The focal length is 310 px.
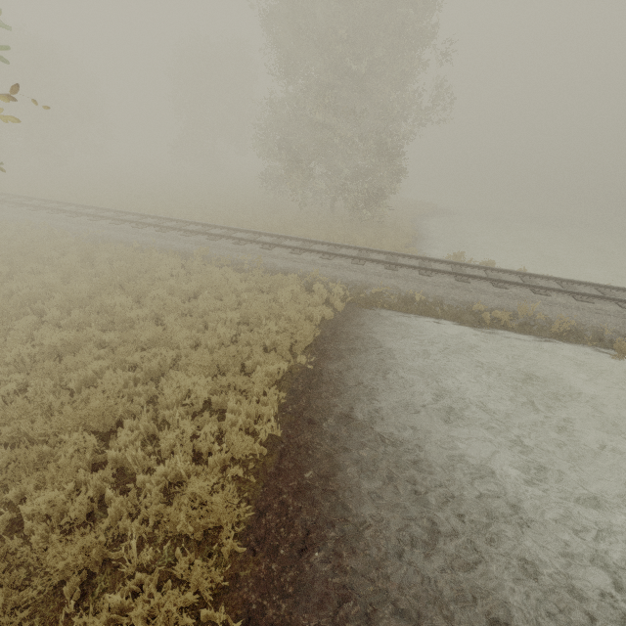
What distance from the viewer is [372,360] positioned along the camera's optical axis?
8469 millimetres

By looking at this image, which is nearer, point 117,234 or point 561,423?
point 561,423

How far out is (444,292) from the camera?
38.2ft

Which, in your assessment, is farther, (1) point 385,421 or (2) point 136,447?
(1) point 385,421

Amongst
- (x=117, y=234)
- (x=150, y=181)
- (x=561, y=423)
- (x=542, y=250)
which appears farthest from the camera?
(x=150, y=181)

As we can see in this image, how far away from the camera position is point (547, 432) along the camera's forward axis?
6848mm

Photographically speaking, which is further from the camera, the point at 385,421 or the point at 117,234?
the point at 117,234

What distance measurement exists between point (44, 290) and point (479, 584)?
42.6 feet

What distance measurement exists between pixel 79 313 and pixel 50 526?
18.4ft

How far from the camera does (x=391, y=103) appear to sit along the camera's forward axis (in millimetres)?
20609

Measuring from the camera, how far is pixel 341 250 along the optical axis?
14.9 metres

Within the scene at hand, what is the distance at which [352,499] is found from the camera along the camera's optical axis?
502 centimetres

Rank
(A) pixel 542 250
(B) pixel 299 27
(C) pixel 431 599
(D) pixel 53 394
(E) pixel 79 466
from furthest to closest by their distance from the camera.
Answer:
(A) pixel 542 250
(B) pixel 299 27
(D) pixel 53 394
(E) pixel 79 466
(C) pixel 431 599

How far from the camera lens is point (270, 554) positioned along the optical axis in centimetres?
422

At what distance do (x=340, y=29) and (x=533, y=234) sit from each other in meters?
22.4

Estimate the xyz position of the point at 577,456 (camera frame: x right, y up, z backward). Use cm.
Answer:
(538, -291, -636)

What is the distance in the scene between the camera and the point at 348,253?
47.8 ft

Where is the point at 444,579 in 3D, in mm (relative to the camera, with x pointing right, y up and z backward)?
(1762, -3569, -4191)

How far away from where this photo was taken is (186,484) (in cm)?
457

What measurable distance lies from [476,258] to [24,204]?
2632 cm

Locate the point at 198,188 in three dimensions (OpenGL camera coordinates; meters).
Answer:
(-11.28, 12.24, -30.72)
